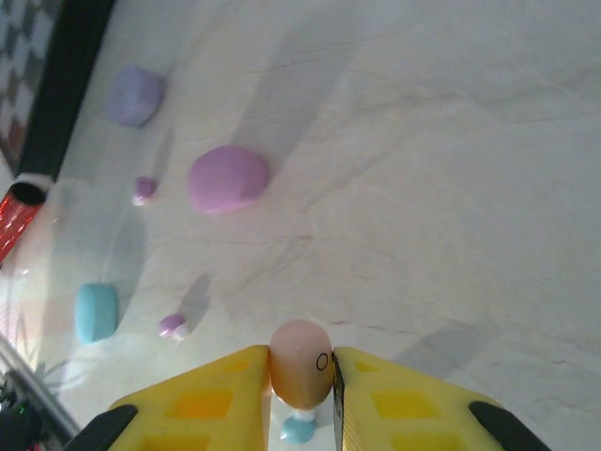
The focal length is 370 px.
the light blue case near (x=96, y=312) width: 4.1 centimetres.
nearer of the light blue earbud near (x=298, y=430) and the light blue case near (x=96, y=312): The light blue earbud.
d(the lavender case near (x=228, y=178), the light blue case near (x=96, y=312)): 21.4 centimetres.
